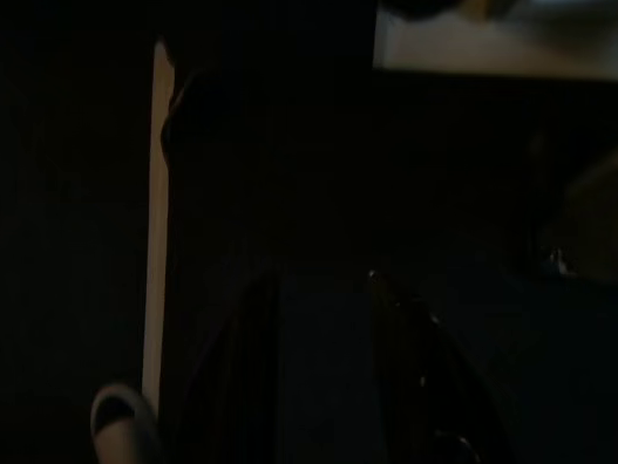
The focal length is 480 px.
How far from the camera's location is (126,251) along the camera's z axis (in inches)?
21.28

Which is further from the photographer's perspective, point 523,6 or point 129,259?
point 129,259

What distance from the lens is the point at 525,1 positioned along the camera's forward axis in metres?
0.408

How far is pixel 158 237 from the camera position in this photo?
53.2 cm

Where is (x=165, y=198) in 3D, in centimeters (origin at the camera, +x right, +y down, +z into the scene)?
(-15.8, -3.7, 52.5)

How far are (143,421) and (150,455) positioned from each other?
0.124 feet

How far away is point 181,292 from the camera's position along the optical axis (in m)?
0.534

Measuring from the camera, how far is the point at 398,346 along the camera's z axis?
0.083m

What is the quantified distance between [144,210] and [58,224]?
0.374 feet

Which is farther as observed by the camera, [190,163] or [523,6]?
[190,163]

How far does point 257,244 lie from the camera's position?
1.683ft

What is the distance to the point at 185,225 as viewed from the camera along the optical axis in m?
0.524

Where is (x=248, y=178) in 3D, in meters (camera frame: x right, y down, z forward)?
(-0.065, -0.057, 0.507)

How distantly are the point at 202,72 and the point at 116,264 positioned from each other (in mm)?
241

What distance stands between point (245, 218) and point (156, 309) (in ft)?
0.496

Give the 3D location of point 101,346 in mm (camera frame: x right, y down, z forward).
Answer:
(-245, 135, 557)

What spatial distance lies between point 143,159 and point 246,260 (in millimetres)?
160

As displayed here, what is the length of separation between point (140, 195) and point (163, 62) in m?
0.145

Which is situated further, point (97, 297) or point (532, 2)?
point (97, 297)

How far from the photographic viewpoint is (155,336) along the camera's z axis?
545 mm

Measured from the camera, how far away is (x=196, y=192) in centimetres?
51.8
